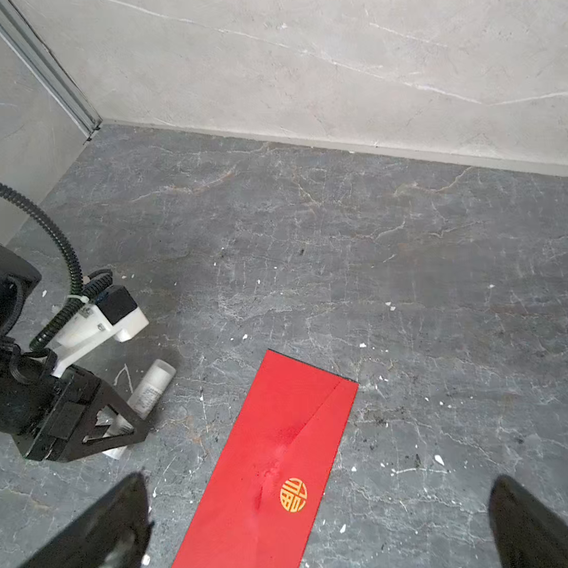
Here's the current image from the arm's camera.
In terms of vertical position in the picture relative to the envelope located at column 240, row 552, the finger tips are further up.
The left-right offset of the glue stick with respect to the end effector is 18 cm left.
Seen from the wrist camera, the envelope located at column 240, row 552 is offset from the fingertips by 7 cm left.
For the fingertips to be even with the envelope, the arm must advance 12 cm.
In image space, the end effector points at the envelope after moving down.
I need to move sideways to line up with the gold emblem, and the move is 2 cm left.
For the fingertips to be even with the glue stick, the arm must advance 26 cm.
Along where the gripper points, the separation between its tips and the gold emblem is 15 cm.
